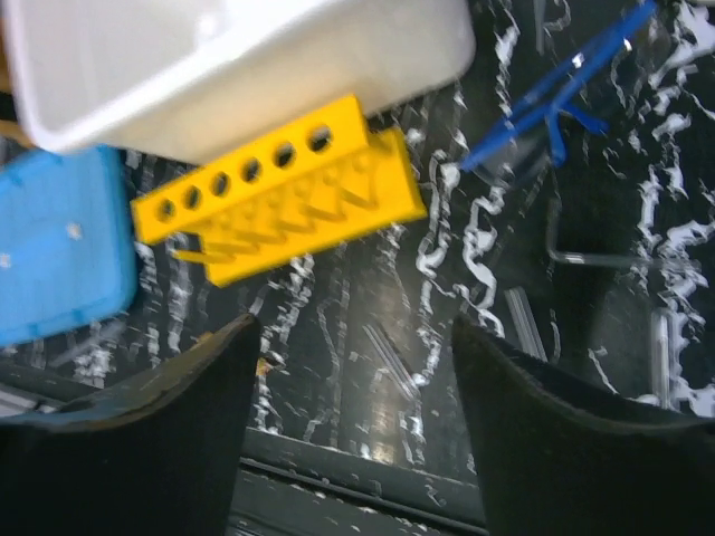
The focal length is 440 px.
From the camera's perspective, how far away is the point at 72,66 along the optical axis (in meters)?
0.349

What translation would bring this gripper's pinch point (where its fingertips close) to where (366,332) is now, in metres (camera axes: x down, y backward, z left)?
(0.034, -0.245, -0.006)

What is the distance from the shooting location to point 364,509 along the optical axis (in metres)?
0.390

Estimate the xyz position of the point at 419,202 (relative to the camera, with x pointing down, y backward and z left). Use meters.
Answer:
(-0.059, -0.370, -0.049)

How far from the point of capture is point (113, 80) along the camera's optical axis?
1.241 feet

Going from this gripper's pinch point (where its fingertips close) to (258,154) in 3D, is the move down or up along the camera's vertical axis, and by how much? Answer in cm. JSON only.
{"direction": "up", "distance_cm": 11.0}

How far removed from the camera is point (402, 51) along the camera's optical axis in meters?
0.300

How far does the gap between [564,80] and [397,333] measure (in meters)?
0.239

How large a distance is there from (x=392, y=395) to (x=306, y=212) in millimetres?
175

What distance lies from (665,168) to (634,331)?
117mm

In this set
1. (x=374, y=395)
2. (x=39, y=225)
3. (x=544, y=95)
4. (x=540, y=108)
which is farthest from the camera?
(x=39, y=225)

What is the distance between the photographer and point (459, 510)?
0.287ft

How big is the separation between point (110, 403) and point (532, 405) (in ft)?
0.241

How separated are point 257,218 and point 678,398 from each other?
1.226 ft

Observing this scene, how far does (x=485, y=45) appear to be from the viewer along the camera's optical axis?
0.356 m

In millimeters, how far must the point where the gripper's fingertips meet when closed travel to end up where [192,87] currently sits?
194

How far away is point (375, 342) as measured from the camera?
390 millimetres

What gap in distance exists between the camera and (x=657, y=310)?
30.3 cm

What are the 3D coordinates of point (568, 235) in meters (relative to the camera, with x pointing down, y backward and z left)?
(-0.028, -0.327, -0.155)

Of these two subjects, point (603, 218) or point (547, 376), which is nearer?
point (547, 376)

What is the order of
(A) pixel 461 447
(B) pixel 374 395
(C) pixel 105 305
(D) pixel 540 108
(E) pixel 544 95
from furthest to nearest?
1. (C) pixel 105 305
2. (B) pixel 374 395
3. (E) pixel 544 95
4. (D) pixel 540 108
5. (A) pixel 461 447

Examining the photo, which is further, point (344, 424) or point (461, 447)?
point (344, 424)

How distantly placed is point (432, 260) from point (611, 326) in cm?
14.2

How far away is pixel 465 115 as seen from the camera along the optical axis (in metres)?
0.361

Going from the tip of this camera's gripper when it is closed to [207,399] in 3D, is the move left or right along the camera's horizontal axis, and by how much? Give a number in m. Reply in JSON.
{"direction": "left", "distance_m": 0.027}

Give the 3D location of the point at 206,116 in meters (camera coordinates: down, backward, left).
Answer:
(-0.114, -0.317, 0.114)

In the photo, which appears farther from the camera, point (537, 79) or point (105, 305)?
point (105, 305)
